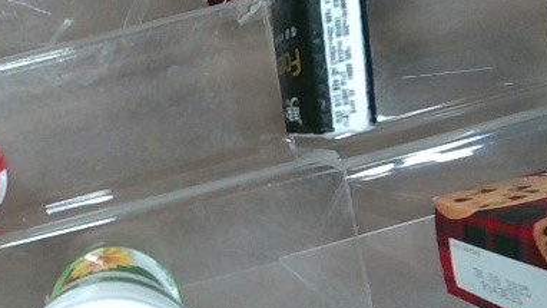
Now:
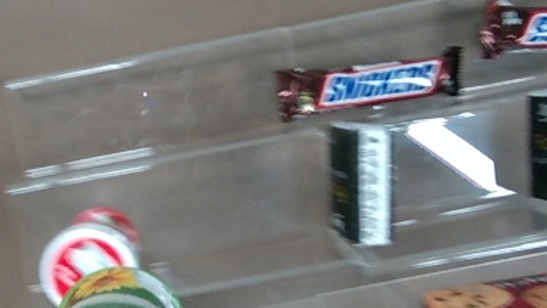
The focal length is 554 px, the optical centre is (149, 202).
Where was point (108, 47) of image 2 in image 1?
out of view
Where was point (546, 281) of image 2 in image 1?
out of view
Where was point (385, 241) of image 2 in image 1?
[368, 126]
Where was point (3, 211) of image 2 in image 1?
out of view
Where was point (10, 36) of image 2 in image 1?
out of view
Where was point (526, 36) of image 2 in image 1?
out of view
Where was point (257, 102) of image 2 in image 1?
out of view
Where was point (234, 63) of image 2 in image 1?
out of view
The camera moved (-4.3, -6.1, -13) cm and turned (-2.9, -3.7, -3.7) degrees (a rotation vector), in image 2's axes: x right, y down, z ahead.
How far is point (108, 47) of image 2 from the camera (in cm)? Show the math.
Same point in image 1: out of view, so can't triangulate
Estimated depth ≈ 47.1 cm
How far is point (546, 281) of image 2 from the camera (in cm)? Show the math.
Same point in image 1: out of view, so can't triangulate
Estimated depth ≈ 32.6 cm
